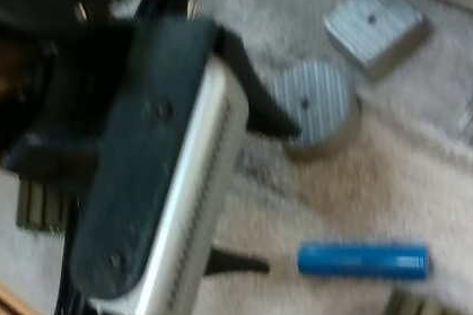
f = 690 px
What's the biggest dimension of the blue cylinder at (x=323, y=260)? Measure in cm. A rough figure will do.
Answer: 7
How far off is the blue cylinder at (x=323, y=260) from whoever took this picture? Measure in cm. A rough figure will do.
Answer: 36
